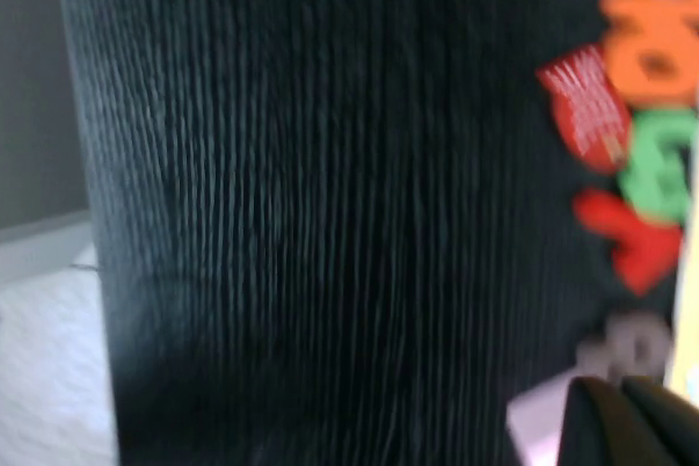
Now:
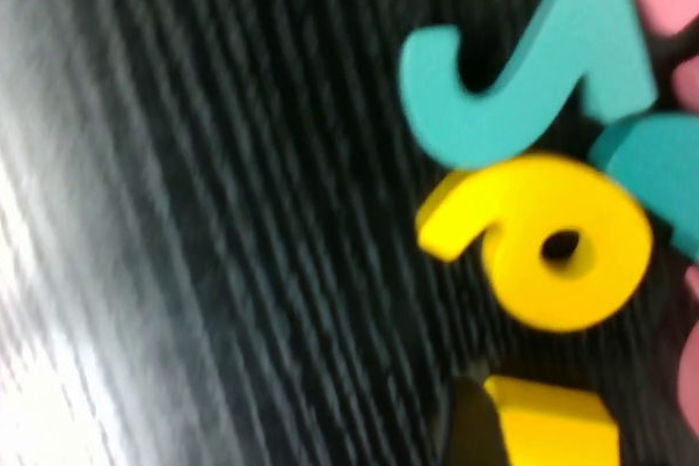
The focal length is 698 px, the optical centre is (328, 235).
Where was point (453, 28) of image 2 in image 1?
out of view
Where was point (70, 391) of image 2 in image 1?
out of view
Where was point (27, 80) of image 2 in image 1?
out of view
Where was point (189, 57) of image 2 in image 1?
out of view
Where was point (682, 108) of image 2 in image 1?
out of view
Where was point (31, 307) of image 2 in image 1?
out of view
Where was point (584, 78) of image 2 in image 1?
out of view
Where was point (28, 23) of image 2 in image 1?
out of view
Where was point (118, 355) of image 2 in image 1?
out of view
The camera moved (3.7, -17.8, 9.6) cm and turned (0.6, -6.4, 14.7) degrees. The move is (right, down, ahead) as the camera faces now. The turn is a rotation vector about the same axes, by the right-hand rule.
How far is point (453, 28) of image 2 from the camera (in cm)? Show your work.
Same point in image 1: out of view, so can't triangulate
Depth by eye ≈ 12.1 cm
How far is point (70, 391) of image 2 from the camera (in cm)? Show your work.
Same point in image 1: out of view, so can't triangulate
Depth by eye ≈ 14.3 cm
